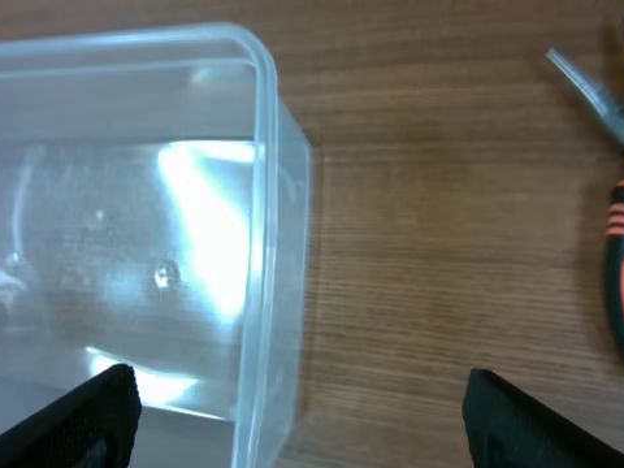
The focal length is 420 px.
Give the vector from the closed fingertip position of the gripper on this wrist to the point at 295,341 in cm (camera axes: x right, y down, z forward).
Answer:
(-0.6, 2.3, 13.0)

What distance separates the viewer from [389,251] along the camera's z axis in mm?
223

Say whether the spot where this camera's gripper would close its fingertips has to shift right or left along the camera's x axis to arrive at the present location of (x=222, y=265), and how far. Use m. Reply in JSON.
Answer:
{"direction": "left", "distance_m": 0.049}

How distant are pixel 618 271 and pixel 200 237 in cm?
21.1

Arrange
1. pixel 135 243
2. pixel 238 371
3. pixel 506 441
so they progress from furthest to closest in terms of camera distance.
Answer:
pixel 135 243 → pixel 238 371 → pixel 506 441

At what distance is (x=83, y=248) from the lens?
271 millimetres

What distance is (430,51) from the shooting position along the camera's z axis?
0.735 feet

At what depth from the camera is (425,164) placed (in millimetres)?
221

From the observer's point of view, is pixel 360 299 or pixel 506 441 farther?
pixel 360 299

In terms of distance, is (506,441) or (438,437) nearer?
(506,441)

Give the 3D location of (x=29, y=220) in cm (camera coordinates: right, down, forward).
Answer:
(-19.6, -0.9, 28.4)

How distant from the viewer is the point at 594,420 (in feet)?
0.638

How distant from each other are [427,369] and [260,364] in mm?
107

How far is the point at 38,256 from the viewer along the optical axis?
28.0 centimetres

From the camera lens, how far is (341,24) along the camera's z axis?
0.237 m

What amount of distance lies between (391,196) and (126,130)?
157mm

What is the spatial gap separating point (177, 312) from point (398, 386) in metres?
0.133

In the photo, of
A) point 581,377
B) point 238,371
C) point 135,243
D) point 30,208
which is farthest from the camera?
point 30,208

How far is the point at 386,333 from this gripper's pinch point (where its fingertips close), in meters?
0.133

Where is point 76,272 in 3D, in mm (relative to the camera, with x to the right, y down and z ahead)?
(-155, 25, 271)

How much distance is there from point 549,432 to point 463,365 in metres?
0.152

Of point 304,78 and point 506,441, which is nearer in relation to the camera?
point 506,441

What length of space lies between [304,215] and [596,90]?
0.153m

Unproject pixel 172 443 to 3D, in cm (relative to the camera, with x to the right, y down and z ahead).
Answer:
(-8.3, 12.4, 24.6)

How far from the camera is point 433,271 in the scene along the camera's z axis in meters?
0.216

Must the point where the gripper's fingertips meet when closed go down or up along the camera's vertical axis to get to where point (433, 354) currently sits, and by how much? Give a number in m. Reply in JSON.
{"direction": "down", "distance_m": 0.026}

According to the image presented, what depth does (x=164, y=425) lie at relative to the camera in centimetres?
24.8
